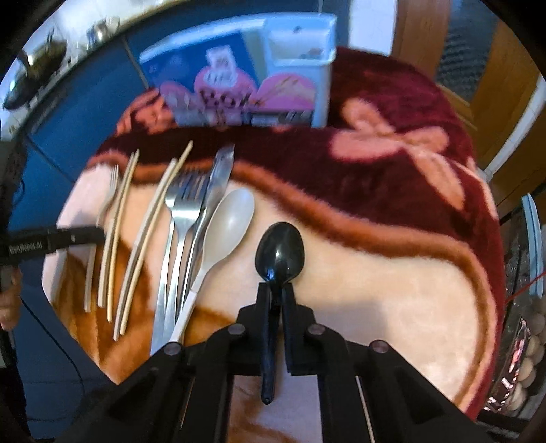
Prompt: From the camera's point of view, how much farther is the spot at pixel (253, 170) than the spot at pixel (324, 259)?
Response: Just about 35 mm.

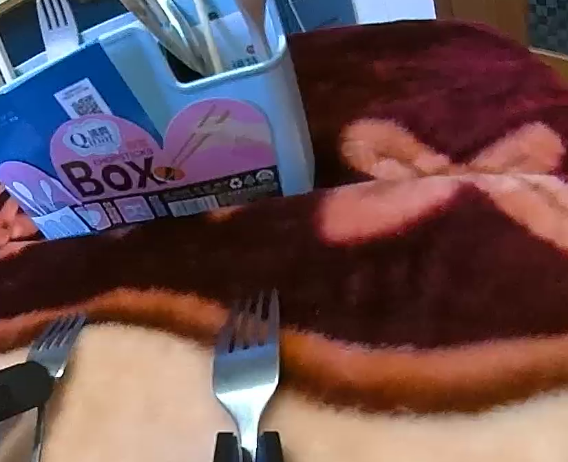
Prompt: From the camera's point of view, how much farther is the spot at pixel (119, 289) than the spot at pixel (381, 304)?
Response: Just about 44 mm.

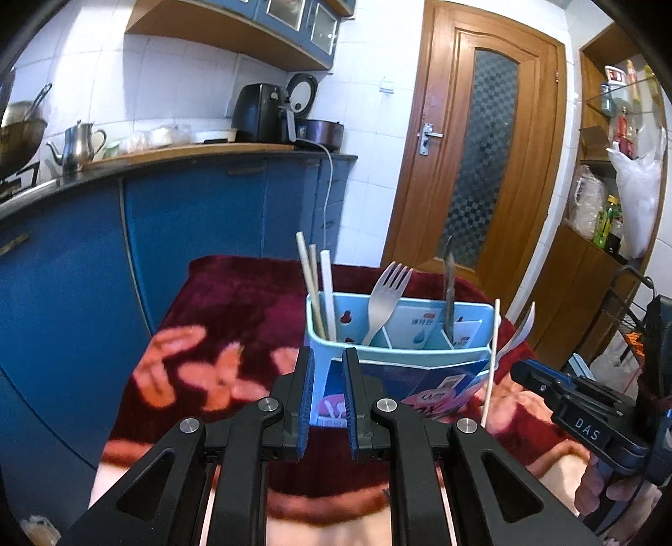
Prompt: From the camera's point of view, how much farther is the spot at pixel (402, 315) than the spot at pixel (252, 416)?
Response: Just about 158 mm.

